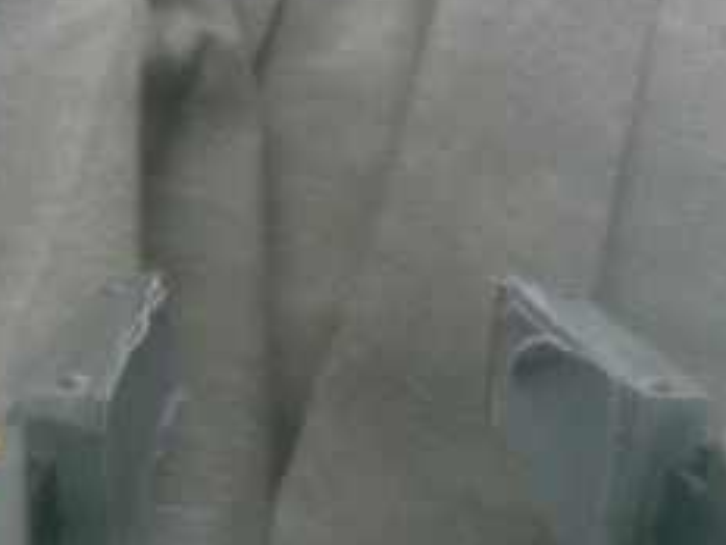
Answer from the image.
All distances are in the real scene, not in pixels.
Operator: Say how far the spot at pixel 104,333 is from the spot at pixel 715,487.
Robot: Between the spot at pixel 104,333 and the spot at pixel 715,487, the distance is 2.7 inches.
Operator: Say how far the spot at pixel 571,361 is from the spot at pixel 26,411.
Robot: Between the spot at pixel 571,361 and the spot at pixel 26,411, the distance is 2.5 inches.
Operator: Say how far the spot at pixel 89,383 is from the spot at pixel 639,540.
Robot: Between the spot at pixel 89,383 and the spot at pixel 639,540, the distance is 2.4 inches.
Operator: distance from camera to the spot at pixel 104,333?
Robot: The distance between the lens and the spot at pixel 104,333 is 3.2 inches.
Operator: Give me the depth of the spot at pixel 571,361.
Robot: The z-distance from the camera to the spot at pixel 571,361 is 3.4 inches.
